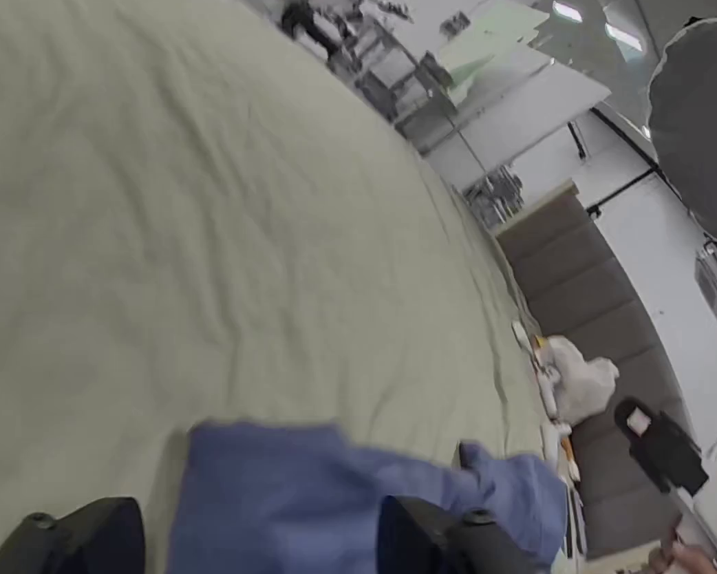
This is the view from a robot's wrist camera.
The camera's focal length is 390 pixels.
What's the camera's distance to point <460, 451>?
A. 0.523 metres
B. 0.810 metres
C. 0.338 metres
C
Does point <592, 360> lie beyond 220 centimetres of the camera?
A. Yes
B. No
B
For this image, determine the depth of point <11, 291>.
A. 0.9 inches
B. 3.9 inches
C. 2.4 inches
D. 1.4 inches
B
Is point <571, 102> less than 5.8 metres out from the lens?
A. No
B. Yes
B
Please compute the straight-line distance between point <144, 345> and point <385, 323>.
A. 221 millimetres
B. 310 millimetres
A
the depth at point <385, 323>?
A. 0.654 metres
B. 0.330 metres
B
